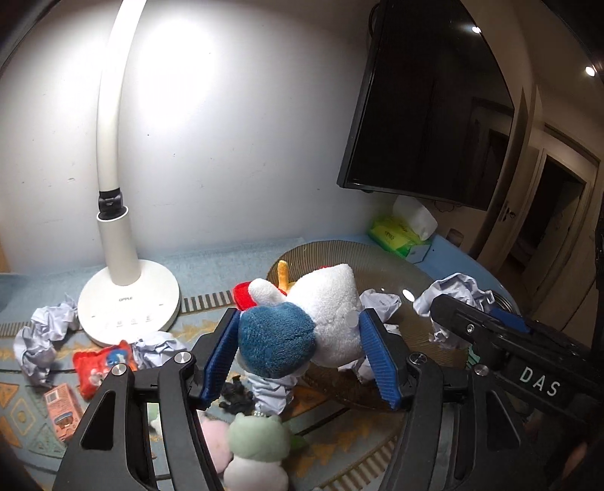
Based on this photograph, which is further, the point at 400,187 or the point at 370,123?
the point at 400,187

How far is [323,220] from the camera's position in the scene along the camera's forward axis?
0.483 meters

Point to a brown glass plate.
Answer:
(408, 272)

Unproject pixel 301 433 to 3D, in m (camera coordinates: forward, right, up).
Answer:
(0.175, 0.003, -0.175)

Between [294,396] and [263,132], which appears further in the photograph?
[263,132]

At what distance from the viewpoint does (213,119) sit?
0.269 m

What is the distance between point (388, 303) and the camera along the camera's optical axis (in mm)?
278

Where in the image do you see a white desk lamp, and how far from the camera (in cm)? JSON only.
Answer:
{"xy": [128, 298], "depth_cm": 23.4}

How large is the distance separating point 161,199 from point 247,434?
1.031ft

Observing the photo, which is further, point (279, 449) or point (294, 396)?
point (294, 396)

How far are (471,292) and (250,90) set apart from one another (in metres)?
0.352

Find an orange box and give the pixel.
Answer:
(62, 412)

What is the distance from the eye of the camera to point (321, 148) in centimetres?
38.4

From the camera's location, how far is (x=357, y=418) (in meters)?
0.195

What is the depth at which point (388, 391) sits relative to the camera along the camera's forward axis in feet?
0.215

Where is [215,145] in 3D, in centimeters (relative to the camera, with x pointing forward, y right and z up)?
(29.3, -12.0, 15.4)

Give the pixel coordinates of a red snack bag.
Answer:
(100, 363)

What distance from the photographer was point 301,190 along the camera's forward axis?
414 millimetres

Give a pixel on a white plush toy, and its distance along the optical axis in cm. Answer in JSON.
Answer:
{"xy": [325, 314], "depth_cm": 10.4}

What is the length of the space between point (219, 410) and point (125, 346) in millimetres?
119

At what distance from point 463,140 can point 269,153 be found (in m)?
0.458

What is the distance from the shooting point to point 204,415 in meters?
0.167
